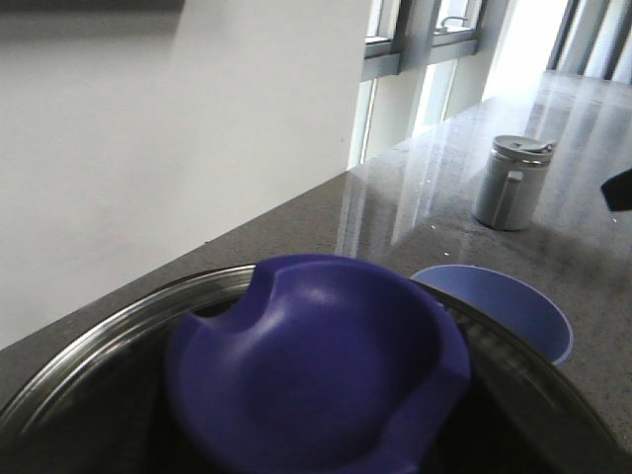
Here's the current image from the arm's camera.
the grey canister tip-to-tip length: 14.7 cm.
the grey canister depth estimate: 69.2 cm.
